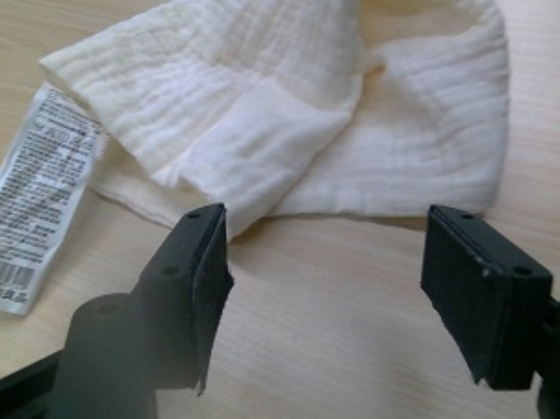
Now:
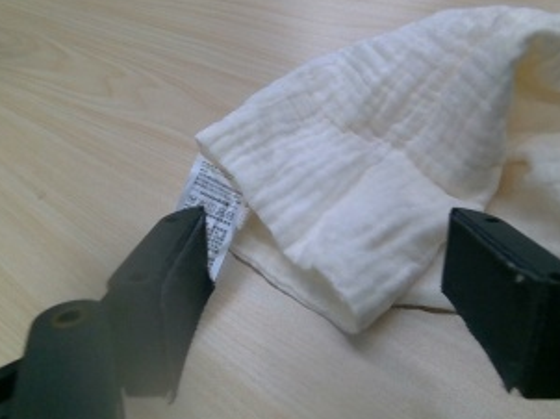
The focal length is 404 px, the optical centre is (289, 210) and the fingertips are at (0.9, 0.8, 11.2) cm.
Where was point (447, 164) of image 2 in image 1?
[312, 76]
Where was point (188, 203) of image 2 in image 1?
[33, 131]
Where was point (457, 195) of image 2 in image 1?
[325, 107]
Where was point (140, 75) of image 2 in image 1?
out of view
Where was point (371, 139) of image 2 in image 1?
[241, 71]
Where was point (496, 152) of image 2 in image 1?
[353, 55]
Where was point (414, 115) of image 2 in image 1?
[278, 38]
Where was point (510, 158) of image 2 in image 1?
[369, 65]
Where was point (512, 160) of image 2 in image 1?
[371, 67]
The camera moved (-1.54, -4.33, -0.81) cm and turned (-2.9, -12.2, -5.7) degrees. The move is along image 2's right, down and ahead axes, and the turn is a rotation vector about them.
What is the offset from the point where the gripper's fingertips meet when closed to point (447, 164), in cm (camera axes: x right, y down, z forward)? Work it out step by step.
Match in image 1: (312, 76)
Lens distortion: small
Corrected for the turn = (312, 76) rotated by (2.9, 12.2, 5.7) degrees = (417, 55)
Shift in y = 55 - 164 = -109 px
Pixels from centre = 55 - 210 = -155 px
Depth = (focal length * move down - pixels from centre * move ahead) / shift = (404 * (-4.33) - (-155) * (-0.81)) / (-109) = (-1749.32 - 125.55) / (-109) = -1874.87 / (-109) = 17.2 cm
Right of the camera = (x - centre x) * depth / focal length = (447 - 289) * 17.2 / 404 = 6.7 cm
Down from the camera = (y - centre y) * depth / focal length = (164 - 210) * 17.2 / 404 = -2.0 cm
Offset = (right, down, depth) - fingertips = (6.7, -2.0, 17.2) - (0.9, 0.8, 11.2) = (5.8, -2.8, 6.0) cm
Is that point where the fingertips would close? no
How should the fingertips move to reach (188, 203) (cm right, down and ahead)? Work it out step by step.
Match in image 1: (33, 131)
Lens distortion: small
Corrected for the turn = (33, 131) rotated by (2.9, 12.2, 5.7) degrees = (147, 100)
Shift in y = 100 - 203 = -103 px
Pixels from centre = 100 - 210 = -110 px
Depth = (focal length * move down - pixels from centre * move ahead) / shift = (404 * (-4.33) - (-110) * (-0.81)) / (-103) = (-1749.32 - 89.1) / (-103) = -1838.42 / (-103) = 17.8 cm
Right of the camera = (x - centre x) * depth / focal length = (188 - 289) * 17.8 / 404 = -4.5 cm
Down from the camera = (y - centre y) * depth / focal length = (203 - 210) * 17.8 / 404 = -0.3 cm
Offset = (right, down, depth) - fingertips = (-4.5, -0.3, 17.8) - (0.9, 0.8, 11.2) = (-5.4, -1.1, 6.6) cm
Is that point where the fingertips would close? no
